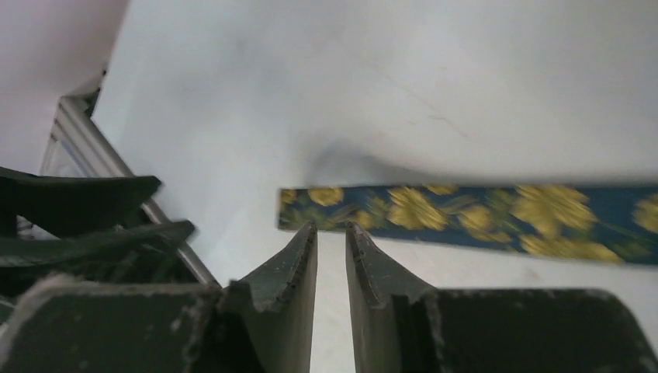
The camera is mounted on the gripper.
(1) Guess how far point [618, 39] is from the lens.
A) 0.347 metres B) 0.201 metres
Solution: B) 0.201 metres
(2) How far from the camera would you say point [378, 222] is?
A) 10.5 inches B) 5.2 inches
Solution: A) 10.5 inches
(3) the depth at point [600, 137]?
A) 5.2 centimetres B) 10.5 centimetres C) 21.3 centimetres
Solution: C) 21.3 centimetres
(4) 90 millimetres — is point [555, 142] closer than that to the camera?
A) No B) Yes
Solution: A) No
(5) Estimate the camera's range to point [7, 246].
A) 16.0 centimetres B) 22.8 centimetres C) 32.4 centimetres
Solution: A) 16.0 centimetres
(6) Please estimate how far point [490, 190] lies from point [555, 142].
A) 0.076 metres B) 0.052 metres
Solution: B) 0.052 metres
